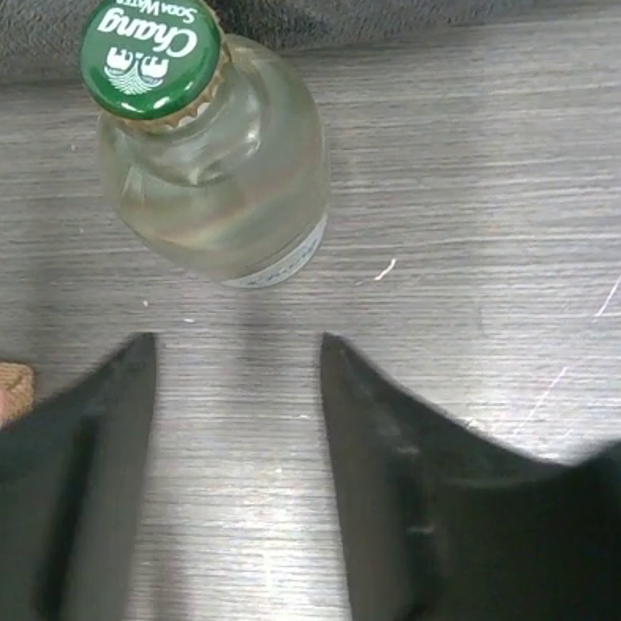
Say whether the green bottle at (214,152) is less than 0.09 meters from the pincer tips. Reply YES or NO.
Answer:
YES
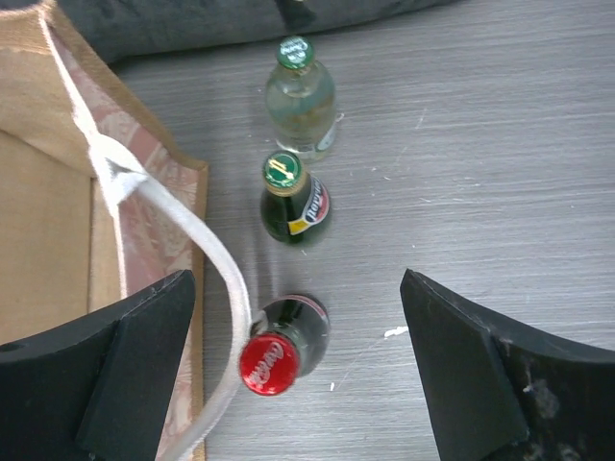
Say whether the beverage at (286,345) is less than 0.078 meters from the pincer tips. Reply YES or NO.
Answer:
YES
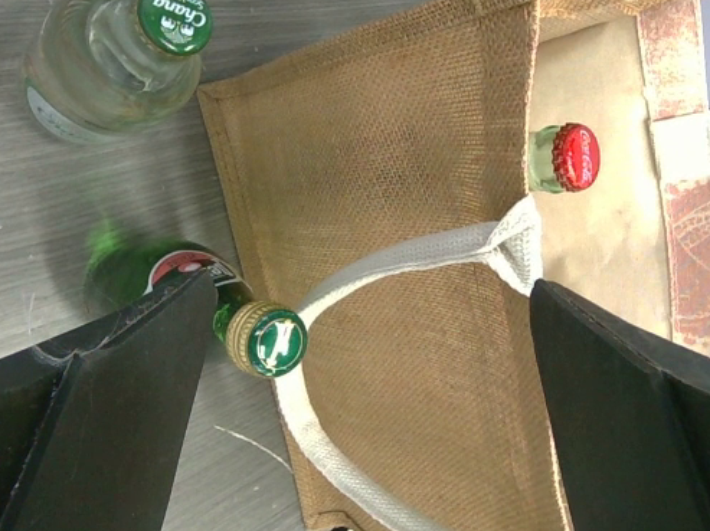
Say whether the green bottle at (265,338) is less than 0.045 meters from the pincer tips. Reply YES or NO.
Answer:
NO
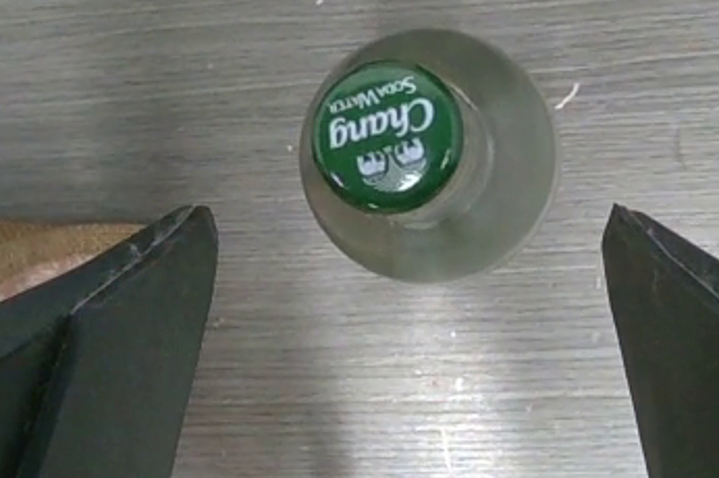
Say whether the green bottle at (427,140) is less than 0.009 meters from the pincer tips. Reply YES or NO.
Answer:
NO
